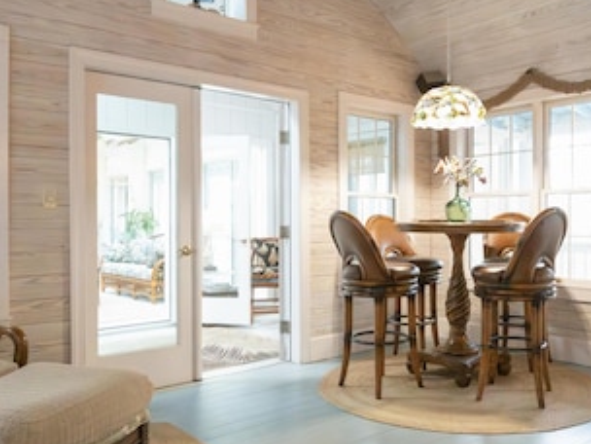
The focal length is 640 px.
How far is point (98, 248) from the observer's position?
4059 mm

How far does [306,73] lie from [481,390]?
2784 mm

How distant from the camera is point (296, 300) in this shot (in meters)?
5.07

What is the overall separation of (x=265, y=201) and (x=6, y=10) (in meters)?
4.37

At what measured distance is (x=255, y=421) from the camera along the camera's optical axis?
11.6 ft

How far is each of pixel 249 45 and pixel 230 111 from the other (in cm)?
319

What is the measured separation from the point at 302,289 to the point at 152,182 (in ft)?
4.69

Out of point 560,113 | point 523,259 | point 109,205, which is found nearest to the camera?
point 523,259

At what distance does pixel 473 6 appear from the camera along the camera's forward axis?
5.14 meters

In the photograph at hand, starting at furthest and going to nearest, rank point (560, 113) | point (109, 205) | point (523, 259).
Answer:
point (560, 113)
point (109, 205)
point (523, 259)

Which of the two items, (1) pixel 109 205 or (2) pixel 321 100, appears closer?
(1) pixel 109 205

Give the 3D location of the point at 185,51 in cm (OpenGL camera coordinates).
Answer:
(-72, 112, -446)

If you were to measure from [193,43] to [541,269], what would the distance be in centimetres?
273

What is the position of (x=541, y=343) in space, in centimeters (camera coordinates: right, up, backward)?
(148, -73, -366)

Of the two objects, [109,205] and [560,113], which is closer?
[109,205]

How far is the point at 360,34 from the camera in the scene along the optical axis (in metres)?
5.52

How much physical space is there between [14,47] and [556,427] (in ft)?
11.9

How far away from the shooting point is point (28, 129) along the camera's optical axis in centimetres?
382

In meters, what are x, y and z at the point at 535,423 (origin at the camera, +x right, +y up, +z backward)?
(1.30, -1.09, -3.27)

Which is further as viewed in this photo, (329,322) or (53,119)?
(329,322)

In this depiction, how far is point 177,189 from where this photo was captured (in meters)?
4.43

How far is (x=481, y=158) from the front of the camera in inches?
222

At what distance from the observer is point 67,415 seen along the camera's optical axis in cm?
217
